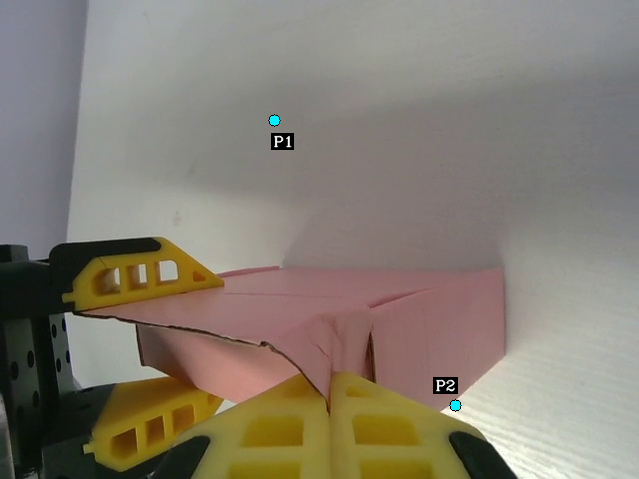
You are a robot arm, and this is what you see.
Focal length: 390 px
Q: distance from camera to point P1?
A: 291 millimetres
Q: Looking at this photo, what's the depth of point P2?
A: 189 millimetres
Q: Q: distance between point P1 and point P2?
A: 221 millimetres
